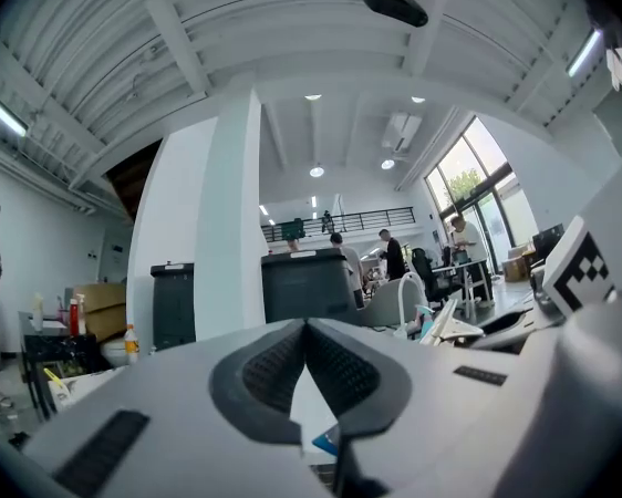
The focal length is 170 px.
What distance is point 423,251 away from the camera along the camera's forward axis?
2.257 metres

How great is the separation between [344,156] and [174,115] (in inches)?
247.55

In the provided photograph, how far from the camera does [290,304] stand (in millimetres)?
821

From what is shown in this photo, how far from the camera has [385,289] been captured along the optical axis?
3.069 feet

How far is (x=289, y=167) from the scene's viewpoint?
21.400ft

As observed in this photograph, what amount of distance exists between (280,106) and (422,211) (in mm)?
6554

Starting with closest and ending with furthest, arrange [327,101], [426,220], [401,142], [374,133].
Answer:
[327,101], [401,142], [374,133], [426,220]

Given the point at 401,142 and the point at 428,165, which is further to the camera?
the point at 428,165

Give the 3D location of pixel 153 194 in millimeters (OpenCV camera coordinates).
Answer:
(-1269, -427, 987)

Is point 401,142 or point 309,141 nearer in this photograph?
point 401,142

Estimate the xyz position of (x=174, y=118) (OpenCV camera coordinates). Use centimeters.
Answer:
(-123.0, -116.5, 98.0)

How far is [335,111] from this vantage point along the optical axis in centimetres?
418.9

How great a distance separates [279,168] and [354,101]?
12.627 feet

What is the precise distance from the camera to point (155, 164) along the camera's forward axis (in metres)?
1.016

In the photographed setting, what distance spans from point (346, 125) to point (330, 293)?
5.919 m

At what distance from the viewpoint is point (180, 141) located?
116.5cm

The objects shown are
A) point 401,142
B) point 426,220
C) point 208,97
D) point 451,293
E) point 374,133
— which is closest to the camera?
point 208,97

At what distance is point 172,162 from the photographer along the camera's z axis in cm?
112.7

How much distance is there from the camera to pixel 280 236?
6472 mm

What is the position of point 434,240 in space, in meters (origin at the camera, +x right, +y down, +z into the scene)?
(4.854, -0.272, 5.770)

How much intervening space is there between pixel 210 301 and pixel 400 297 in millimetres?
729

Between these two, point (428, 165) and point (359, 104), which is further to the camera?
point (428, 165)

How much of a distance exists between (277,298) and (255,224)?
0.390 m
